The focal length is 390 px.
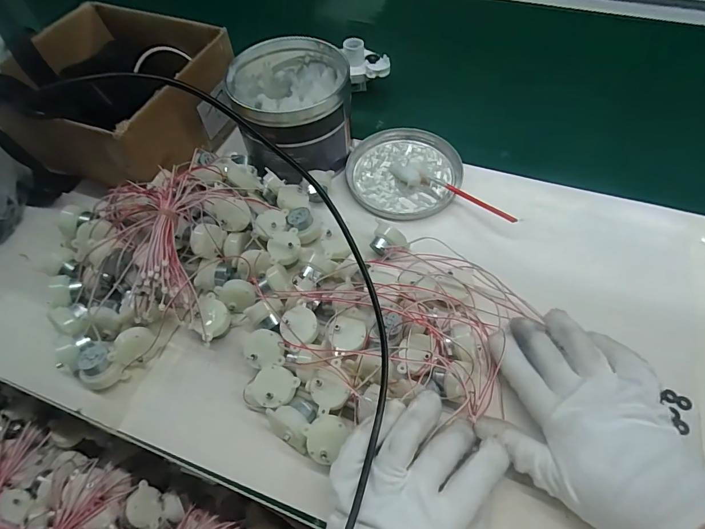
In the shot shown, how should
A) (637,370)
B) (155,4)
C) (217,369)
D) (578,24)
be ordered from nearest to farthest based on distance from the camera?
(637,370), (217,369), (578,24), (155,4)

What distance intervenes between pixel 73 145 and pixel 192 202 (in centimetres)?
14.7

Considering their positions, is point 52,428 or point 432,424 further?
point 52,428

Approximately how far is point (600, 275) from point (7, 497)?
2.002 ft

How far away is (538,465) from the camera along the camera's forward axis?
26.9 cm

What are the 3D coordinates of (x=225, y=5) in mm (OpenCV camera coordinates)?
(-352, -719, 1093)

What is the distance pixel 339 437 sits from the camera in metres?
0.287

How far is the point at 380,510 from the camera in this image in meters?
0.247

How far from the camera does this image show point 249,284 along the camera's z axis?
355 mm

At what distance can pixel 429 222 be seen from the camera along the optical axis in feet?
1.383

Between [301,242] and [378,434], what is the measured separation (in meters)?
0.197

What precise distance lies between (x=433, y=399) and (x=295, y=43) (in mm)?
386

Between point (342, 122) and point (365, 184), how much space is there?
73mm

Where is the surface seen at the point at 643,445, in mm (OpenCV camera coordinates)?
(185, 115, 250)

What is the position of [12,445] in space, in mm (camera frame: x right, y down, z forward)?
(-353, 188, 408)

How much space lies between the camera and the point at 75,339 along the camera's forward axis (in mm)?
340

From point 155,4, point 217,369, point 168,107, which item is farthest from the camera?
point 155,4

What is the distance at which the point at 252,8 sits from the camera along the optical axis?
3.612 ft

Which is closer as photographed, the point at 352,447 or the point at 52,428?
the point at 352,447

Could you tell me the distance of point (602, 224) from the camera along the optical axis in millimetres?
406

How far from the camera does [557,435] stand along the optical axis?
0.272 meters

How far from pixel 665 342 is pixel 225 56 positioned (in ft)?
1.700

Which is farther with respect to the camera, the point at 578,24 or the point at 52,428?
the point at 578,24
